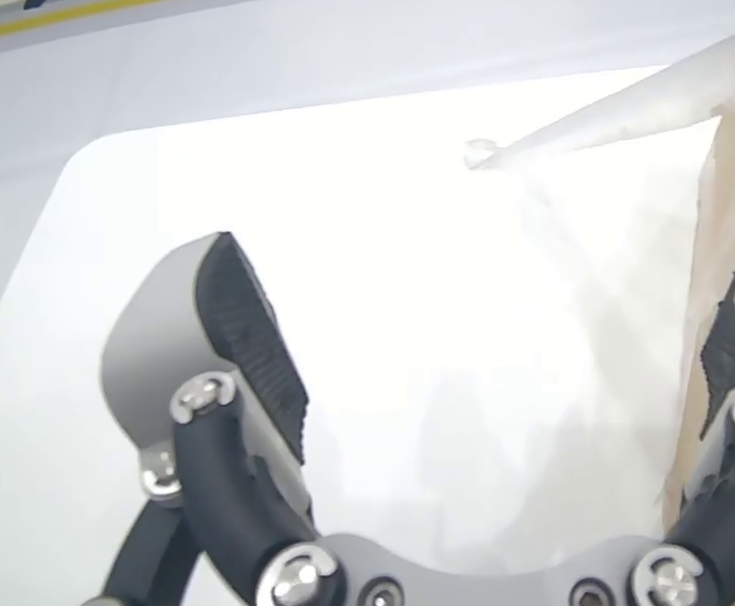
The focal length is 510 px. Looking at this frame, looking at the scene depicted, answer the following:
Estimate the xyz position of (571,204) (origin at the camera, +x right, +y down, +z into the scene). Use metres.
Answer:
(0.120, -0.058, 0.280)

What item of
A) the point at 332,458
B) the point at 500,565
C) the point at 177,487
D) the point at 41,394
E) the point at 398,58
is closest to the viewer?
the point at 177,487

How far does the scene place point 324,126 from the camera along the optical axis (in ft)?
1.179

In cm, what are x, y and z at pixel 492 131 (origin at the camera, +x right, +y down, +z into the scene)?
(8.4, -11.7, 32.6)

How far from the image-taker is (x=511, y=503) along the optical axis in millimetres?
209

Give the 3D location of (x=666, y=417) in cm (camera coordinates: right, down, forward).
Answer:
(13.2, 5.3, 20.7)

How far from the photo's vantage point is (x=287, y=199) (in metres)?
0.328

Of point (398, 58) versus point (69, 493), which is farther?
point (398, 58)

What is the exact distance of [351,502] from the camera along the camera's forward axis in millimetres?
226

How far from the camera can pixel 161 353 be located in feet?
0.308

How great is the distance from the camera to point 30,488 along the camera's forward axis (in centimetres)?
26.4

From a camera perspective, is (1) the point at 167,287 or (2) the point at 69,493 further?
(2) the point at 69,493

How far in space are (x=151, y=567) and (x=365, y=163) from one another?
28.1 cm

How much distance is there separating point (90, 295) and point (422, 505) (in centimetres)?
22.1

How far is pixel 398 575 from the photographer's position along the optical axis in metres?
0.068

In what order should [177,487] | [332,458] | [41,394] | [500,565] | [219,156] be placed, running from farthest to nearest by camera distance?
1. [219,156]
2. [41,394]
3. [332,458]
4. [500,565]
5. [177,487]

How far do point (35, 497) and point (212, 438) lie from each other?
224 millimetres

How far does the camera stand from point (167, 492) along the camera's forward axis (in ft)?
0.290

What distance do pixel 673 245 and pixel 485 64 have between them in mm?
1295

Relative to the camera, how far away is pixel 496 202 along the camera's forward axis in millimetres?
293

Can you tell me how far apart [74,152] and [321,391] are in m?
1.503

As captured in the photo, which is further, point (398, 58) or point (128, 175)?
point (398, 58)

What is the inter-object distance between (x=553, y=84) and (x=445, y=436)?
10.50 inches
